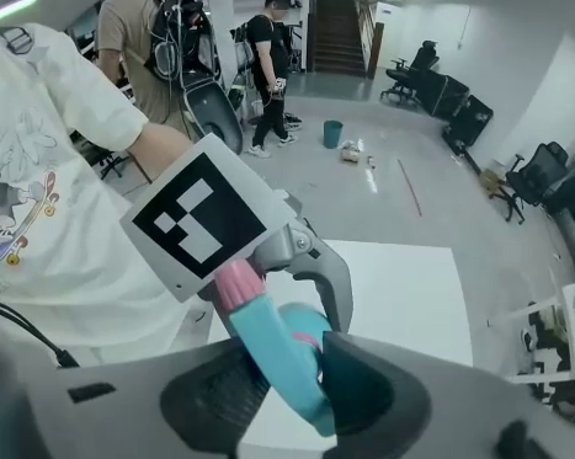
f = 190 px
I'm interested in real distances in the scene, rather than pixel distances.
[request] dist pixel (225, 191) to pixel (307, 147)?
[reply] 2.366 m
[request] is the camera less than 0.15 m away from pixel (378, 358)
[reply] Yep
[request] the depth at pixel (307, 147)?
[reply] 2.212 m
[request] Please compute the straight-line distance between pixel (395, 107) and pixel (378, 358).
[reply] 3.726 m
